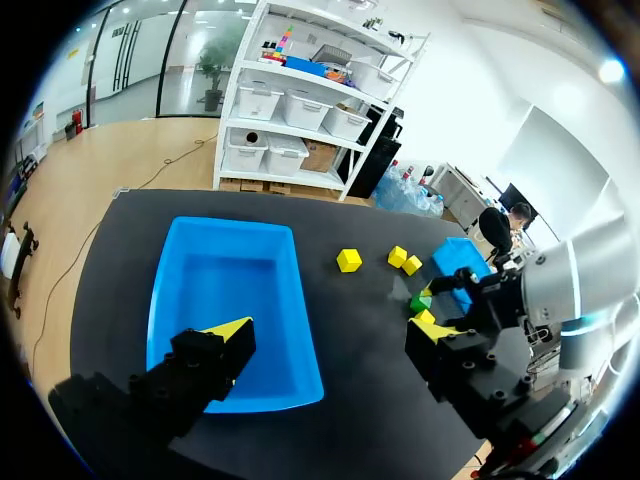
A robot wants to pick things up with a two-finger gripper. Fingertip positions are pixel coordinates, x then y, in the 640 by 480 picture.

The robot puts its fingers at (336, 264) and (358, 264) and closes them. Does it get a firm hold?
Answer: Yes

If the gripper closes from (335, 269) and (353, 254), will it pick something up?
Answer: Yes

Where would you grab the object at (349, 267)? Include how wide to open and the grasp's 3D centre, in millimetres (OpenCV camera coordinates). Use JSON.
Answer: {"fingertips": [[333, 252], [360, 273]], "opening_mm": 63, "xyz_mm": [32, 34, 384]}

